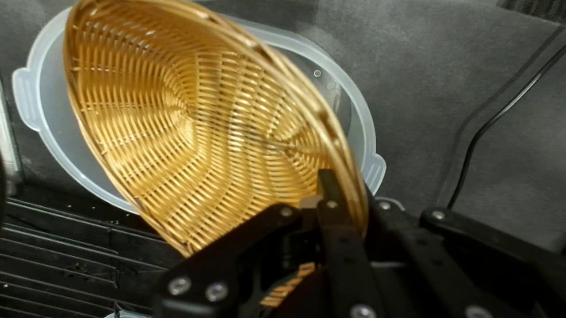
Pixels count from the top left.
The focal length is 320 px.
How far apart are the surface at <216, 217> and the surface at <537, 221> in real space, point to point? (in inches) Roughly 13.0 in.
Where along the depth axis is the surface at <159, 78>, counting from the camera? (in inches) 8.5 in.
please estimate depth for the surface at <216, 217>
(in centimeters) I'd estimate 22.5 cm.
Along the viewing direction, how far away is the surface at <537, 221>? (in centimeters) Maybe 33.8 cm.
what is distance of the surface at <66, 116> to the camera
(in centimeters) Depth: 26.8 cm.
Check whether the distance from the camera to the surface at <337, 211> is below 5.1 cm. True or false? False.
